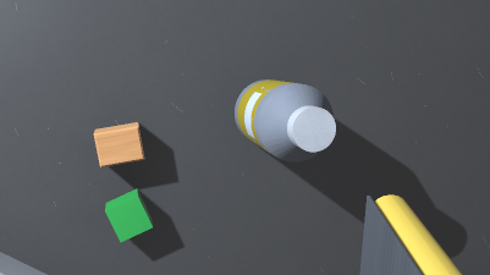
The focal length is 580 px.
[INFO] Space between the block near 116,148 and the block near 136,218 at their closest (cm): 2.9
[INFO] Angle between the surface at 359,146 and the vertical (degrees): 90
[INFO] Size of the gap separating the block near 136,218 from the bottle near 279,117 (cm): 10.3
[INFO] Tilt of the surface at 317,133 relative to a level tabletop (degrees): 0
